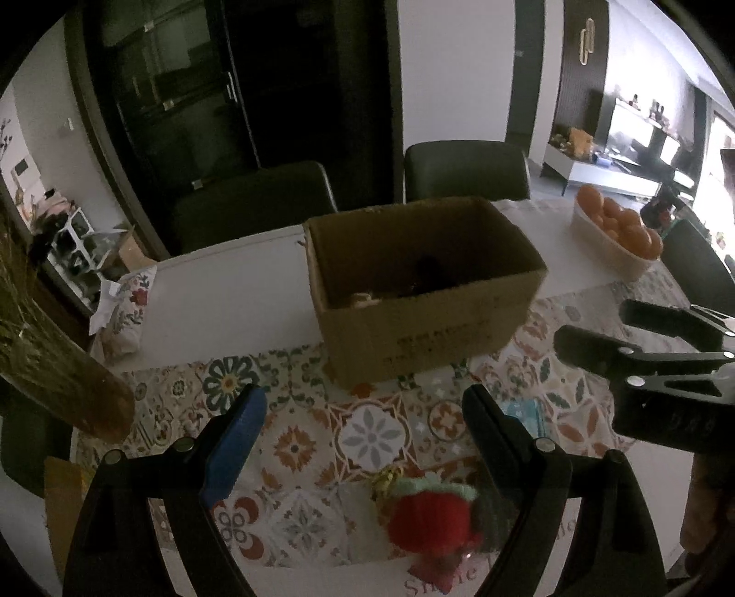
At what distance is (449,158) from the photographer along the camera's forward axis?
0.581 m

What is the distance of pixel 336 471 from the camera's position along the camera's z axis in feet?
0.932

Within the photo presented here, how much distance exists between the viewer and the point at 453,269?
40.9cm

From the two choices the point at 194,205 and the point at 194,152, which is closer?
the point at 194,205

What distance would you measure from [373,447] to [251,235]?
1.615 feet

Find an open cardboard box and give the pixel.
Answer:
[427,293]

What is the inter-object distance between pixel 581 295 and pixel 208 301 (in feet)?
2.245

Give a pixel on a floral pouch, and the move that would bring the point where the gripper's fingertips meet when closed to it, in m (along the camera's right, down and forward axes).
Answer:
(130,298), offset (-0.459, -0.062, 0.283)

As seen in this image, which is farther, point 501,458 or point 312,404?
point 312,404

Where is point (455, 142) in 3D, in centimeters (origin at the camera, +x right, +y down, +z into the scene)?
(22.4, -41.7, 57.6)

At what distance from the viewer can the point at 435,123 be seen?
44.52 inches

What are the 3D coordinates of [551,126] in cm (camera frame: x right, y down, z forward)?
(174.2, -172.5, 176.1)

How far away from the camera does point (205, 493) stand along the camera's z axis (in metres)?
0.057

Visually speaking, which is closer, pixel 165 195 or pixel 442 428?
pixel 442 428

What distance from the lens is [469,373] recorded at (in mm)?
346

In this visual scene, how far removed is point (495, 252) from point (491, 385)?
0.172 m

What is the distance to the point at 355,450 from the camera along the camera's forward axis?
0.299m

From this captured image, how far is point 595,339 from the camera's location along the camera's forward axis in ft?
0.314

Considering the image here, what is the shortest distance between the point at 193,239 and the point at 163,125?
1.074 meters

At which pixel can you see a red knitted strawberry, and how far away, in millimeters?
[429,516], 192 millimeters
